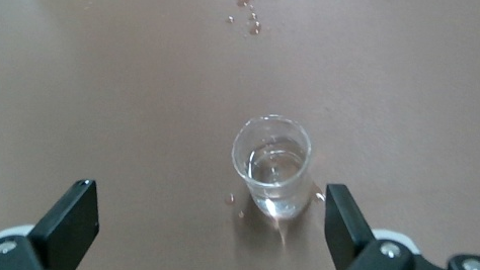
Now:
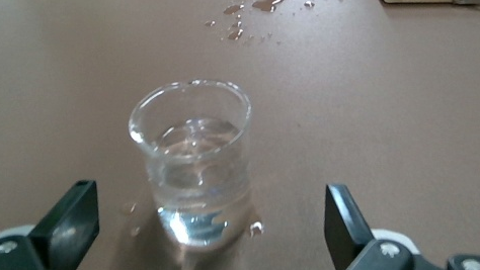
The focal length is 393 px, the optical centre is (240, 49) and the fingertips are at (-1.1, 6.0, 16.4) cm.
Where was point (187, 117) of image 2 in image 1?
[262, 139]
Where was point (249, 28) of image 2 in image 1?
[264, 19]
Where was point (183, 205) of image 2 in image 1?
[272, 196]
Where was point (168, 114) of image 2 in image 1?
[250, 142]
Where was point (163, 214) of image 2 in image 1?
[258, 200]
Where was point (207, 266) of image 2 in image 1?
[293, 227]
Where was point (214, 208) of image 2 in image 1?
[289, 194]
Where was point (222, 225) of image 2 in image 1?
[296, 202]
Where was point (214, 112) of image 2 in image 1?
[279, 133]
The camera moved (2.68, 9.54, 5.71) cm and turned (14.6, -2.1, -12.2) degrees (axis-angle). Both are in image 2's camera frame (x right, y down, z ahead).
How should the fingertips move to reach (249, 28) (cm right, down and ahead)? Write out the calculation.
Match in image 1: (264, 19)
Lens distortion: small
Without the rotation = (264, 19) rotated by (-14.6, 2.1, 12.2) degrees = (274, 127)
Parallax in y = 127 - 28 = 99 px
Pixels from centre = 127 - 49 = 78 px
Depth = (focal length × move down - pixels from centre × move ahead) / parallax = (393 × 9.54 - 78 × 5.71) / 99 = (3749.22 - 445.38) / 99 = 3303.84 / 99 = 33.4 cm
Right of the camera = (x - centre x) × depth / focal length = (249 - 240) × 33.4 / 393 = 0.8 cm
Down from the camera = (y - centre y) × depth / focal length = (28 - 49) × 33.4 / 393 = -1.8 cm
Offset = (right, down, depth) - fingertips = (0.8, -1.8, 33.4) - (-1.1, 6.0, 16.4) = (1.9, -7.8, 17.0) cm
Between the fingers? no
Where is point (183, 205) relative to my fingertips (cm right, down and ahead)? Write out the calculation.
Match in image 1: (272, 196)
Lens distortion: small
Without the rotation = (272, 196) rotated by (-14.6, 2.1, 12.2) degrees = (244, 331)
Parallax in y = 331 - 205 = 126 px
Pixels from centre = 331 - 49 = 282 px
Depth = (focal length × move down - pixels from centre × move ahead) / parallax = (393 × 9.54 - 282 × 5.71) / 126 = (3749.22 - 1610.22) / 126 = 2139 / 126 = 17.0 cm
Right of the camera = (x - centre x) × depth / focal length = (183 - 240) × 17.0 / 393 = -2.5 cm
Down from the camera = (y - centre y) × depth / focal length = (205 - 49) × 17.0 / 393 = 6.7 cm
Offset = (right, down, depth) - fingertips = (-2.5, 6.7, 17.0) - (-1.1, 6.0, 16.4) = (-1.4, 0.7, 0.6) cm
Between the fingers? maybe
